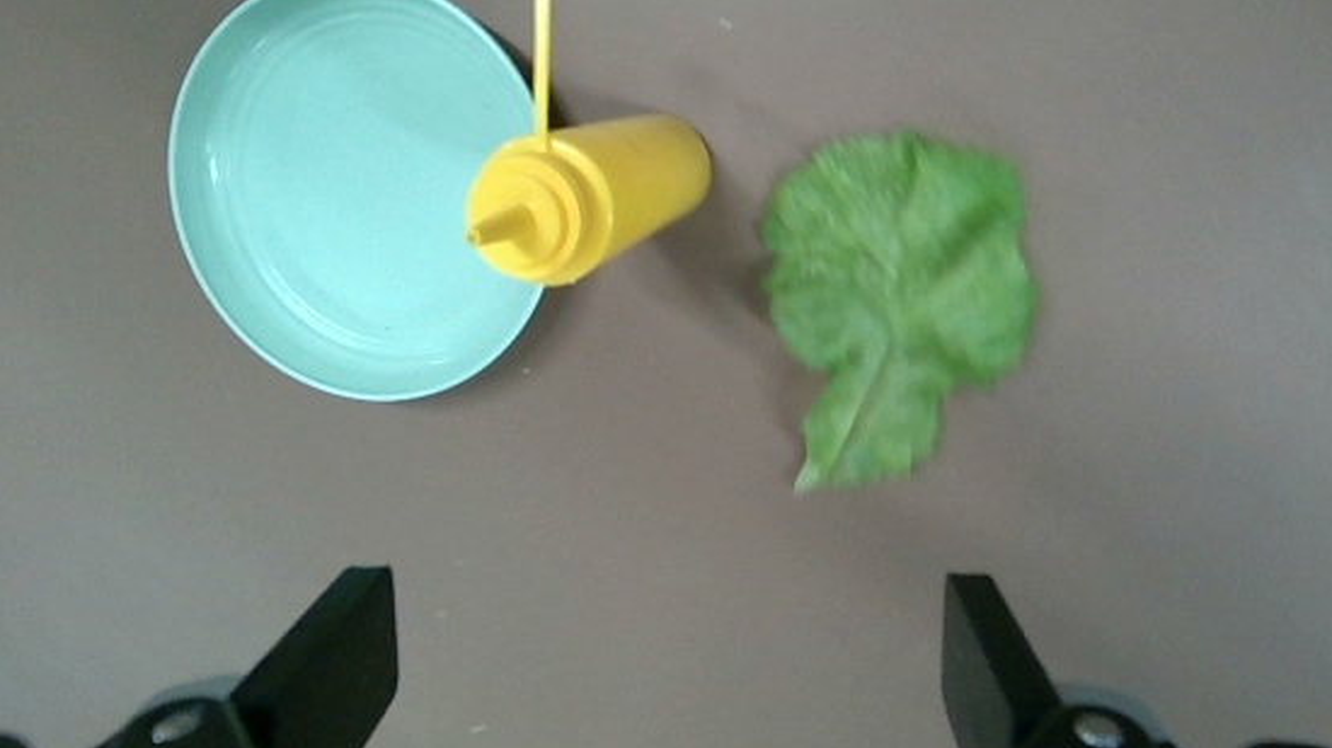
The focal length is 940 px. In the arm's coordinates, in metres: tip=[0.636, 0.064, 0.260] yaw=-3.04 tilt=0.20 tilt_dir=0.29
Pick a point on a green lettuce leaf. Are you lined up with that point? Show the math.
Green lettuce leaf: pixel (899, 284)
Where the gripper would land: (823, 303)
Gap right in the picture ≈ 0.032 m
Gap up in the picture ≈ 0.008 m
Picture right, in the arm's axes = (cos(yaw), sin(yaw)) = (cos(-3.04), sin(-3.04)) = (-0.995, -0.101)
Picture up, in the arm's axes = (-sin(yaw), cos(yaw)) = (0.101, -0.995)
Move = gap right × picture right + gap up × picture up = 0.032 × (-0.995, -0.101) + 0.008 × (0.101, -0.995) = (-0.031, -0.011) m
New position = tip + move = (0.636, 0.064) + (-0.031, -0.011) = (0.605, 0.053) m
Distance to move = √((-0.031)² + (-0.011)²) = 0.033 m
Lined up (within 0.02 m)? 0.033 ≥ 0.02, so no
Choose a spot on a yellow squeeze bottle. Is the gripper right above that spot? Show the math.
Yellow squeeze bottle: pixel (582, 197)
Where the gripper would land: (823, 303)
Gap right in the picture ≈ -0.057 m
Gap up in the picture ≈ 0.058 m
Picture right, in the arm's axes = (cos(yaw), sin(yaw)) = (cos(-3.04), sin(-3.04)) = (-0.995, -0.101)
Picture up, in the arm's axes = (-sin(yaw), cos(yaw)) = (0.101, -0.995)
Move = gap right × picture right + gap up × picture up = -0.057 × (-0.995, -0.101) + 0.058 × (0.101, -0.995) = (0.063, -0.052) m
New position = tip + move = (0.636, 0.064) + (0.063, -0.052) = (0.699, 0.012) m
Distance to move = √(0.063² + (-0.052)²) = 0.082 m
Lined up (within 0.02 m)? 0.082 ≥ 0.02, so no
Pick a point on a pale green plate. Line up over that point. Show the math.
Pale green plate: pixel (320, 151)
Where the gripper would land: (823, 303)
Gap right in the picture ≈ -0.243 m
Gap up in the picture ≈ 0.066 m
Picture right, in the arm's axes = (cos(yaw), sin(yaw)) = (cos(-3.04), sin(-3.04)) = (-0.995, -0.101)
Picture up, in the arm's axes = (-sin(yaw), cos(yaw)) = (0.101, -0.995)
Move = gap right × picture right + gap up × picture up = -0.243 × (-0.995, -0.101) + 0.066 × (0.101, -0.995) = (0.248, -0.041) m
New position = tip + move = (0.636, 0.064) + (0.248, -0.041) = (0.884, 0.023) m
Distance to move = √(0.248² + (-0.041)²) = 0.251 m
Already lined up (within 0.02 m)? 0.251 ≥ 0.02, so no
